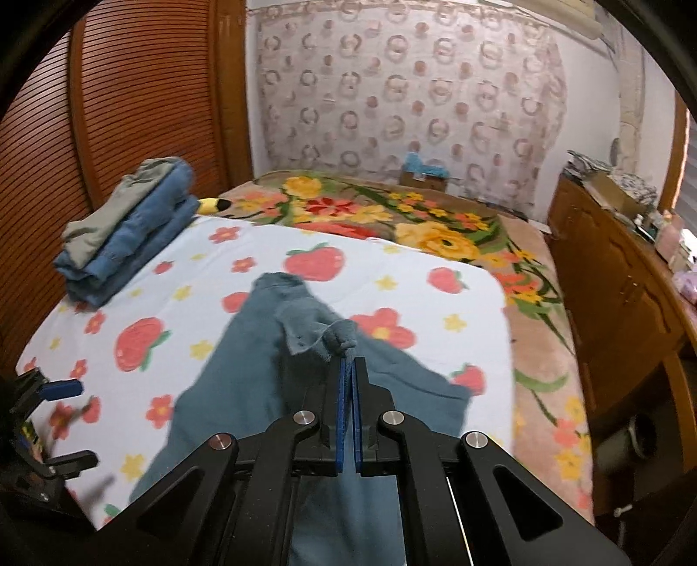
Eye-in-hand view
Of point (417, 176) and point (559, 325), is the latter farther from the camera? No
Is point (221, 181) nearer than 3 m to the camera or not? Yes
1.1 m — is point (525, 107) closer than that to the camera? No
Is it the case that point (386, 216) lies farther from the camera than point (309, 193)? No
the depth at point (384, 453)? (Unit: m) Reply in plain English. From where the picture was taken, point (384, 453) is about 0.072 m away.
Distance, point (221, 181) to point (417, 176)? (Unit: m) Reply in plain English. In the real scene, point (221, 181) and point (417, 176) are separated by 1.294 m, point to point.
